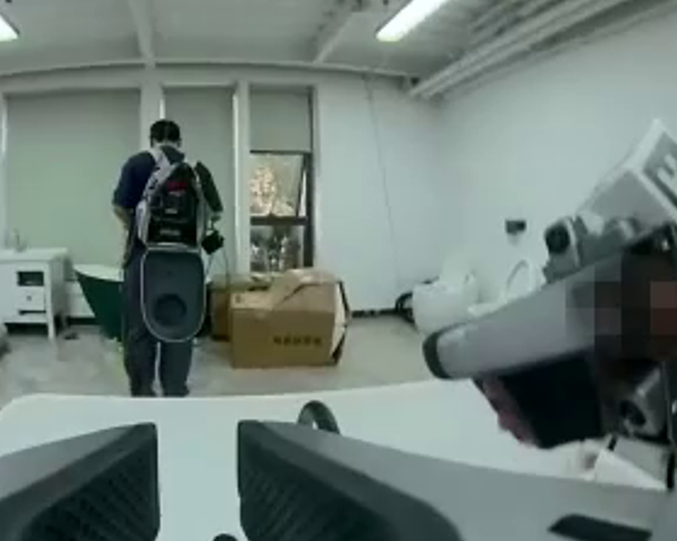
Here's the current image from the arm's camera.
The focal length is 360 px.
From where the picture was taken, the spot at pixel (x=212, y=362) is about 2.52 m away.
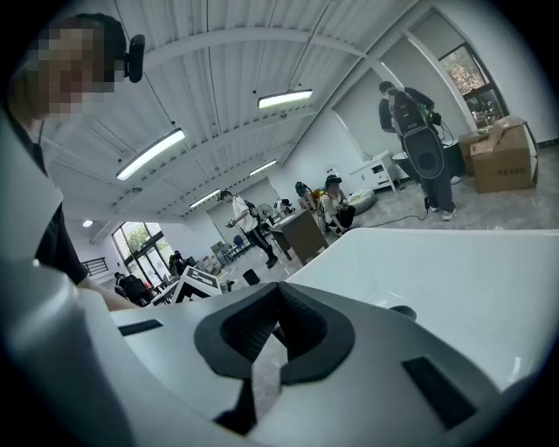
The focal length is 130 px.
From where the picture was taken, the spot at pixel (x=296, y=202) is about 4.67 m away.
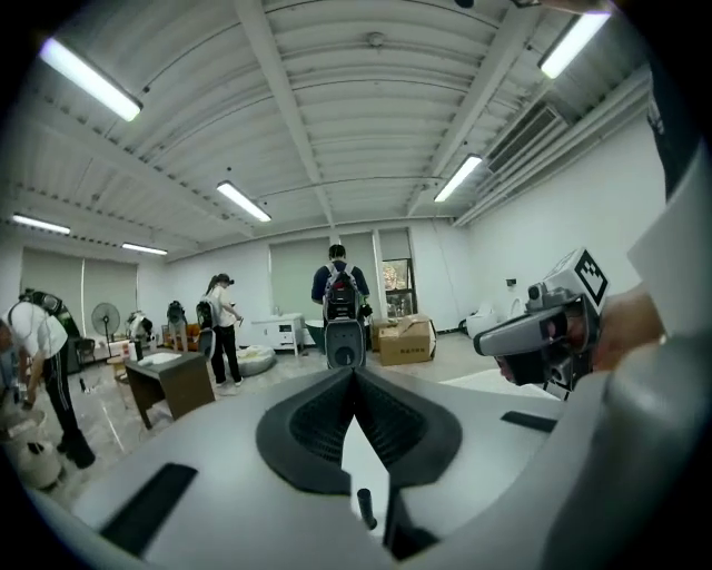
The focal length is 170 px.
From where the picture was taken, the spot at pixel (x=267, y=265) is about 3.53 m away.
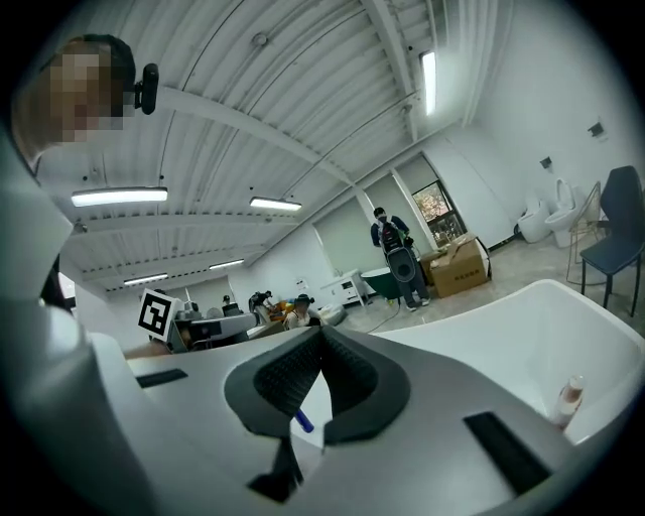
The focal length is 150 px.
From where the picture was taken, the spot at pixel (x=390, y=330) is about 1.79 m away.
